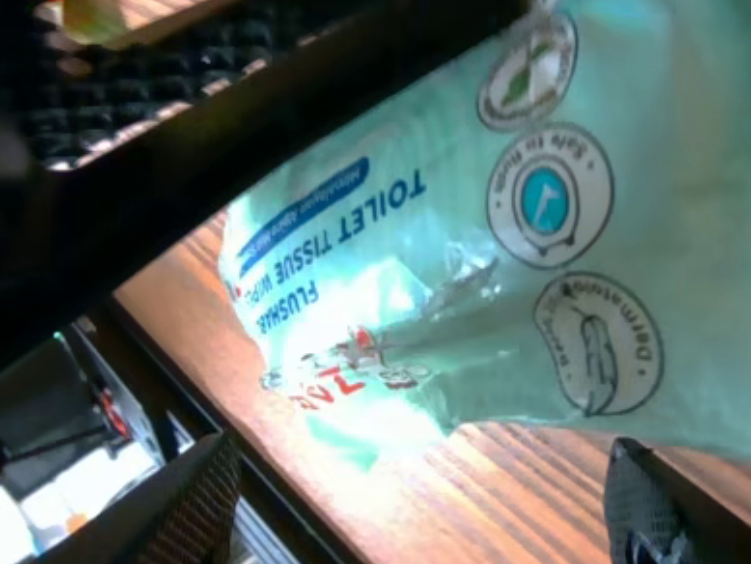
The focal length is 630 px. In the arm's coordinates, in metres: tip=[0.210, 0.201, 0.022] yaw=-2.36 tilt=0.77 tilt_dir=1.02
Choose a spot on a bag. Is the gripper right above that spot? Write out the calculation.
Bag: pixel (535, 255)
Going straight down, the gripper lands at: (555, 343)
Offset right in the picture: about 0.013 m (measured in the arm's xy plane; from this camera angle, the point appears left of the landing spot)
Offset up in the picture: about 0.042 m
Picture right, in the arm's axes = (cos(yaw), sin(yaw)) = (cos(-2.36), sin(-2.36)) = (-0.710, -0.704)
Picture up, in the arm's axes = (-sin(yaw), cos(yaw)) = (0.704, -0.710)
Move = offset right * picture right + offset up * picture up = 0.013 * (-0.710, -0.704) + 0.042 * (0.704, -0.710) = (0.020, -0.039) m
Target = tip + move = (0.210, 0.201) + (0.020, -0.039) = (0.230, 0.162) m
Length of the move = sqrt(0.020^2 + (-0.039)^2) = 0.044 m
Lined up (within 0.02 m)? 0.044 >= 0.02, so no
